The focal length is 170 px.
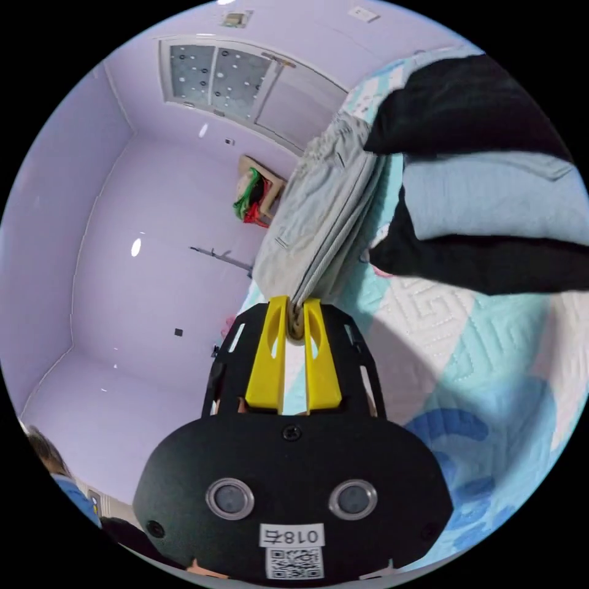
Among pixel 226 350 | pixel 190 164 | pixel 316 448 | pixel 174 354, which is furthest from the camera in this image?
pixel 174 354

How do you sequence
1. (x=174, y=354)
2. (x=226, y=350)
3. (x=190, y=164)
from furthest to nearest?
1. (x=174, y=354)
2. (x=190, y=164)
3. (x=226, y=350)

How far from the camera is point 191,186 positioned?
1.443 meters

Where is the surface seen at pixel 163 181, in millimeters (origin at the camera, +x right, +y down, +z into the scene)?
(-1463, -1313, 1306)

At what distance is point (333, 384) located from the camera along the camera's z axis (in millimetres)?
65

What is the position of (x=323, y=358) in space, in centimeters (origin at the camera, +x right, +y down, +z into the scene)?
(1.3, 2.6, 7.6)

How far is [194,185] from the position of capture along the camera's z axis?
1453 mm

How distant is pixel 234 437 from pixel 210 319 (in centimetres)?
206.4

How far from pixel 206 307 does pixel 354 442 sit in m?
2.041

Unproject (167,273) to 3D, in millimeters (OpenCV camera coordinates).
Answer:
(-1381, -294, 1564)

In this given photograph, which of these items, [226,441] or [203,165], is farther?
[203,165]

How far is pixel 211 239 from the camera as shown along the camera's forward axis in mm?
1663

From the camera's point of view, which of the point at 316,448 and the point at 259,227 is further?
the point at 259,227

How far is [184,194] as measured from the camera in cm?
143.8

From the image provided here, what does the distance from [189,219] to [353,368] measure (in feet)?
6.762

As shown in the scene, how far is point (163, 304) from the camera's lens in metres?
1.613

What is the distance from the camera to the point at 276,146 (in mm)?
1148

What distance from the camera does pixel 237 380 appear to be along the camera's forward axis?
66 mm

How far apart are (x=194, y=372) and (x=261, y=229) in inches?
76.85

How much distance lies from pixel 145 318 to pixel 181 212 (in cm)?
125.4

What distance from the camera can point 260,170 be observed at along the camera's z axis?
1.393m

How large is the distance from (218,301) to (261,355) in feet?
6.439

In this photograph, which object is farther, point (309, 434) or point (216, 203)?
point (216, 203)
